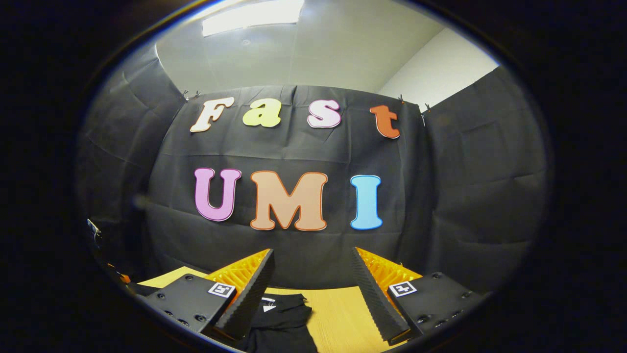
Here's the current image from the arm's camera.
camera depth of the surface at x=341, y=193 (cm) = 81.6
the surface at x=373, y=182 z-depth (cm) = 83.9
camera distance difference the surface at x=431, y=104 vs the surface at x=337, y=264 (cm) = 25.4
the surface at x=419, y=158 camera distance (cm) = 89.8
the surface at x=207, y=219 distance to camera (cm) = 71.9
